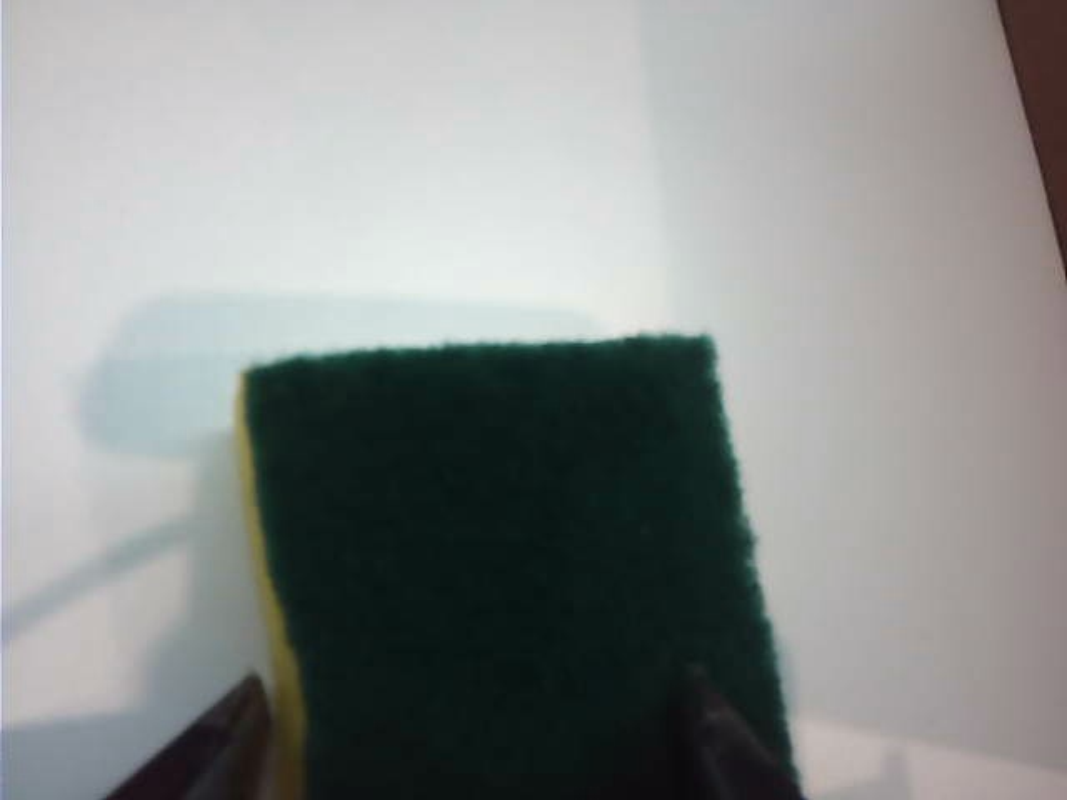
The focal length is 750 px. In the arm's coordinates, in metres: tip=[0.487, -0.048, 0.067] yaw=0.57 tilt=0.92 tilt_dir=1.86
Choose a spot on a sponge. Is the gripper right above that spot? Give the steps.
Sponge: pixel (509, 567)
Where the gripper would land: (473, 704)
Gap right in the image: about 0.002 m
Gap up in the image: about 0.016 m
Image right, in the arm's axes = (cos(yaw), sin(yaw)) = (cos(0.57), sin(0.57)) = (0.842, 0.540)
Image up, in the arm's axes = (-sin(yaw), cos(yaw)) = (-0.540, 0.842)
Move = gap right * image right + gap up * image up = 0.002 * (0.842, 0.540) + 0.016 * (-0.540, 0.842) = (-0.007, 0.015) m
Goal = tip + move = (0.487, -0.048) + (-0.007, 0.015) = (0.480, -0.033) m
Distance to move = sqrt((-0.007)^2 + 0.015^2) = 0.017 m
Lined up (within 0.02 m)? 0.017 < 0.02, so yes
